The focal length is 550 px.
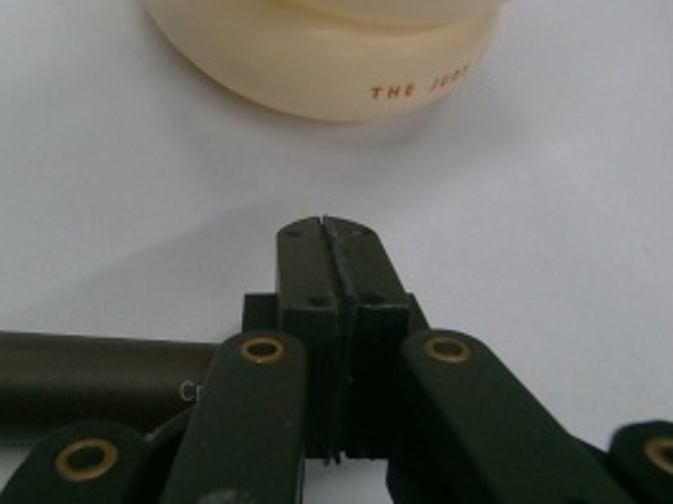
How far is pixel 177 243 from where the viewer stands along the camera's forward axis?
11.9cm

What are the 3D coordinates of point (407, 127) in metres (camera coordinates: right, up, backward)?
(0.019, 0.035, -0.158)

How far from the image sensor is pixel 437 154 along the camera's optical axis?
0.517 feet

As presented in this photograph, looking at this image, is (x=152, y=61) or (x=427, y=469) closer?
(x=427, y=469)

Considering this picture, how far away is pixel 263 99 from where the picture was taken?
5.22 inches

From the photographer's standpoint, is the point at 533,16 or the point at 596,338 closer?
the point at 596,338

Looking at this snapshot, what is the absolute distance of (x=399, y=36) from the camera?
120 millimetres

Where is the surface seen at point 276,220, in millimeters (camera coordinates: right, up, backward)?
(-15, 8, -130)

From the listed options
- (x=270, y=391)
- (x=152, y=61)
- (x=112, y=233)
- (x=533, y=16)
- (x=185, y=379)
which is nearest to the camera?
(x=270, y=391)

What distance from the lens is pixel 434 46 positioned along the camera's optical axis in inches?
4.95

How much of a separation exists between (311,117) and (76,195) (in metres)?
0.060

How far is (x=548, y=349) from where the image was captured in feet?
0.461

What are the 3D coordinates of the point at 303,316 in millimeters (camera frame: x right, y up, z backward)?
(-5, -9, -78)

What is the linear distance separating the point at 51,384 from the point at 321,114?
8.8 cm

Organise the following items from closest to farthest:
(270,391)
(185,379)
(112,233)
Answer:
(270,391) < (185,379) < (112,233)

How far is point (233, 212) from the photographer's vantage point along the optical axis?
127 millimetres

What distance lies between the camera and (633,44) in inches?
8.50

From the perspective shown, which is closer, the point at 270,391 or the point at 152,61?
the point at 270,391

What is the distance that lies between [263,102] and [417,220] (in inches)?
1.94

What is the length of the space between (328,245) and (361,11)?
0.049 meters

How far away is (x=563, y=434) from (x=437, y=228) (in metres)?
0.089

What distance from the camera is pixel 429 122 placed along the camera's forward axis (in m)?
0.162

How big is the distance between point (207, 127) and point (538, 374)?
0.328ft
